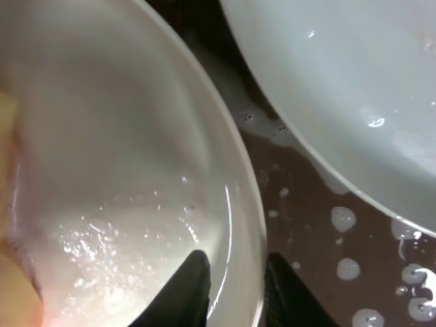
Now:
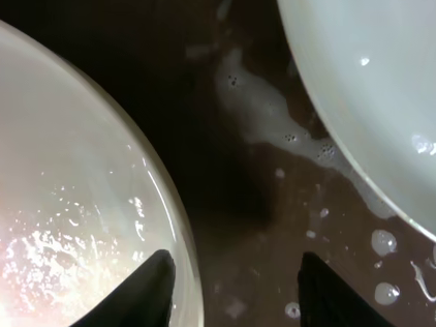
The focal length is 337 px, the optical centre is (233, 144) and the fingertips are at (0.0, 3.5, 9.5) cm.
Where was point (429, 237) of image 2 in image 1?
[384, 212]
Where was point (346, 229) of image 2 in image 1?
[306, 208]
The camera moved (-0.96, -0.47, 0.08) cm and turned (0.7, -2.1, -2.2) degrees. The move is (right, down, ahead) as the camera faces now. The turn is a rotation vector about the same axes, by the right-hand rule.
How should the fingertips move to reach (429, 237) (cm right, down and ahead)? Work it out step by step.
Same point in image 1: (384, 212)
Lens distortion: small
Corrected for the turn = (384, 212) rotated by (-0.7, 2.1, 2.2) degrees = (397, 224)
Parallax in x = 397 - 429 = -32 px
Pixels from centre = 397 - 233 = 164 px
Depth = (focal length * move right - pixels from centre * move ahead) / parallax = (337 * (-0.96) - 164 * 0.08) / (-32) = (-323.52 - 13.12) / (-32) = -336.64 / (-32) = 10.5 cm
Right of the camera = (x - centre x) * depth / focal length = (429 - 233) * 10.5 / 337 = 6.1 cm
Down from the camera = (y - centre y) * depth / focal length = (237 - 144) * 10.5 / 337 = 2.9 cm
Offset = (right, down, depth) - fingertips = (6.1, 2.9, 10.5) - (0.0, 3.5, 9.5) = (6.1, -0.6, 1.0) cm
Between the fingers? no
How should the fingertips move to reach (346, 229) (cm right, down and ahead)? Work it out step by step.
Same point in image 1: (306, 208)
Lens distortion: small
Corrected for the turn = (306, 208) rotated by (-0.7, 2.1, 2.2) degrees = (317, 216)
Parallax in x = 317 - 346 = -29 px
Pixels from centre = 317 - 233 = 84 px
Depth = (focal length * move right - pixels from centre * move ahead) / parallax = (337 * (-0.96) - 84 * 0.08) / (-29) = (-323.52 - 6.72) / (-29) = -330.24 / (-29) = 11.4 cm
Right of the camera = (x - centre x) * depth / focal length = (346 - 233) * 11.4 / 337 = 3.8 cm
Down from the camera = (y - centre y) * depth / focal length = (229 - 144) * 11.4 / 337 = 2.9 cm
Offset = (right, down, depth) - fingertips = (3.8, 2.9, 11.4) - (0.0, 3.5, 9.5) = (3.8, -0.6, 1.9) cm
Between the fingers? no
